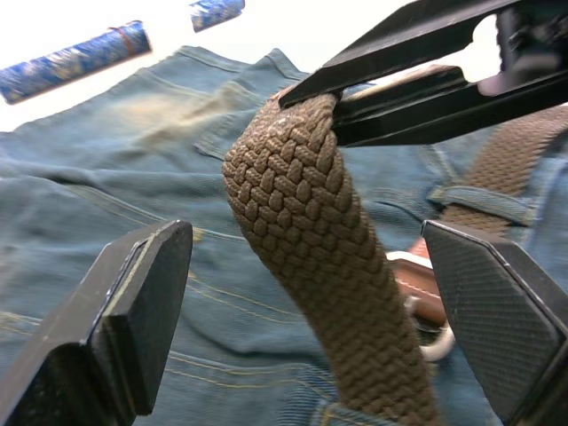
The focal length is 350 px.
In terms of distance to the camera, between the braided belt at <306, 223> and the surface at <395, 143> the larger belongs to the surface at <395, 143>.
In camera coordinates, the surface at <151, 31> has a depth of 0.49 m.
Measured point to point, the surface at <314, 75> and the surface at <395, 143> are 0.03 m apart.
The surface at <98, 179> sits 0.28 m from the camera.
Of the two, the surface at <314, 75> and the surface at <488, 161>, the farther is the surface at <488, 161>.
Out of the surface at <500, 37> and the surface at <497, 322>, the one further from the camera is the surface at <500, 37>.
